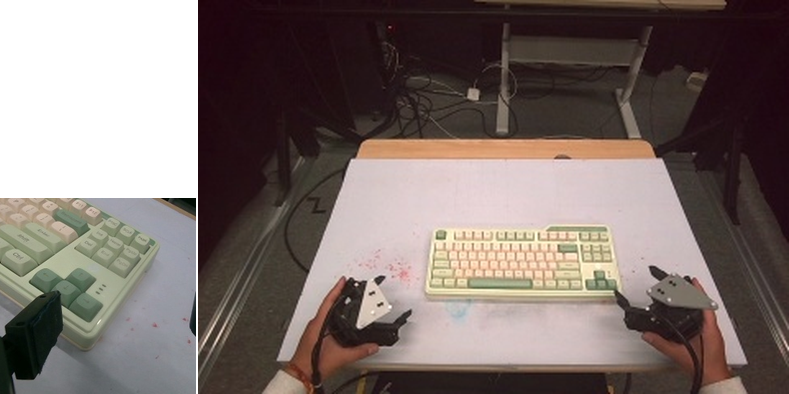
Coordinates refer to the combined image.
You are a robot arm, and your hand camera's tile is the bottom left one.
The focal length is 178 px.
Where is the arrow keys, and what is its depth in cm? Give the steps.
Position in the image: (71, 289)
Edges: (57, 284), (73, 299)
Apparent span = √((73 − 57)² + (299 − 284)²) = 22 px
Real span ≈ 1.7 cm
Depth = focal length × real span / apparent span = 178 × 1.7 / 22 = 13.8 cm
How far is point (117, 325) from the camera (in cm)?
16.1
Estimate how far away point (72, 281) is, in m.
0.14
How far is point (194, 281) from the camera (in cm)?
24.1
